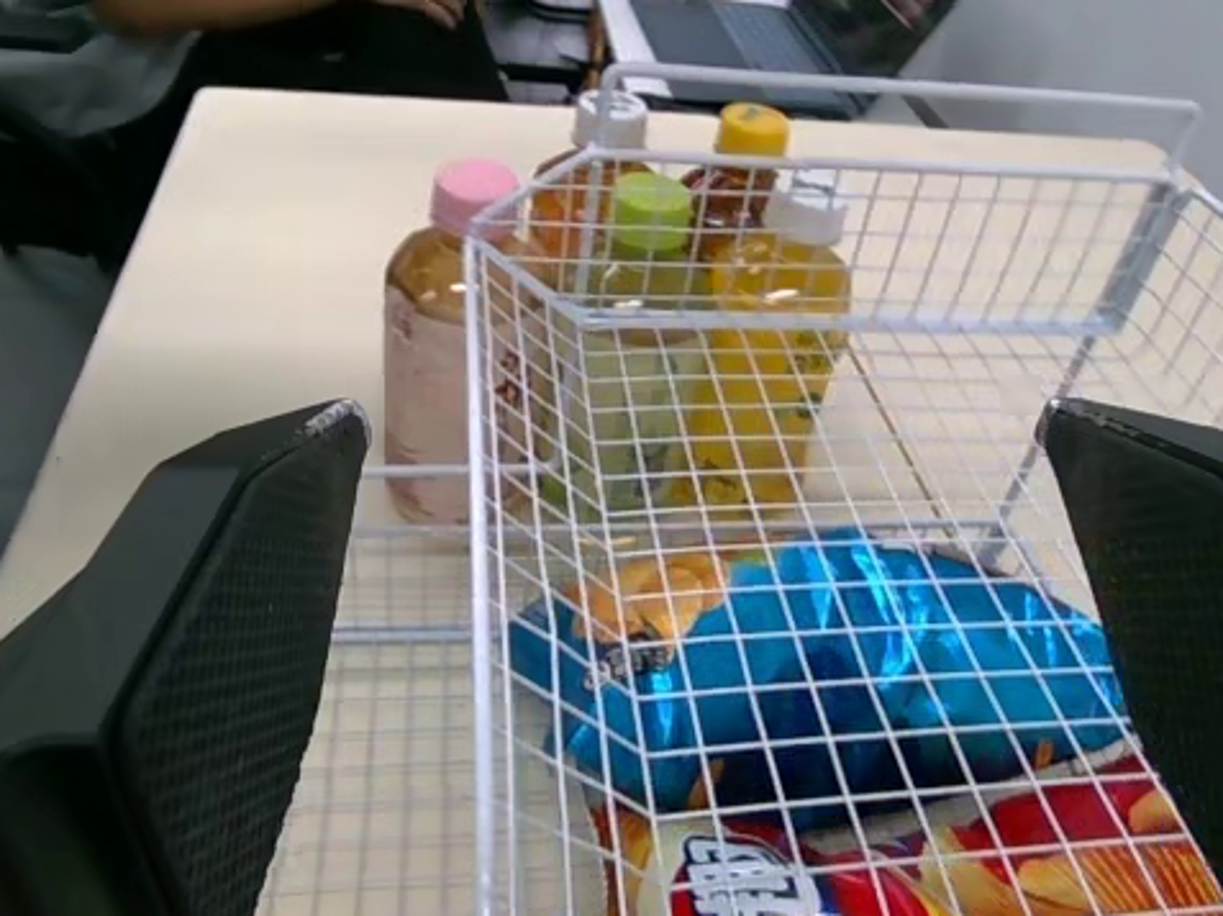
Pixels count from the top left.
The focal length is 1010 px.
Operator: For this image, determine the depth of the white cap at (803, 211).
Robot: Maybe 0.359 m.
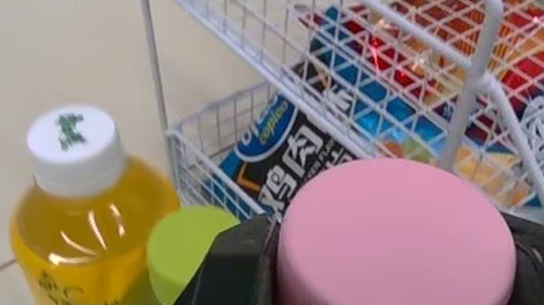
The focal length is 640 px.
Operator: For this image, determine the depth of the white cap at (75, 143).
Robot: Maybe 0.207 m.
